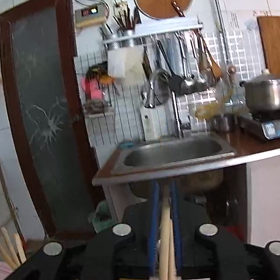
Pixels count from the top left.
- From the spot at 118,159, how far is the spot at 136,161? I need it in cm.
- 11.0 cm.
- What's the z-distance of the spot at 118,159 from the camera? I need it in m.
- 1.113 m.
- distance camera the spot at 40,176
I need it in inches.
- 63.4 in.
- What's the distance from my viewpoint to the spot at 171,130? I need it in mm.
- 1345 mm.
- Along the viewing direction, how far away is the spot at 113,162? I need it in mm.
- 1072 mm.
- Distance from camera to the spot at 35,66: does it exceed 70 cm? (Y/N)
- Y.
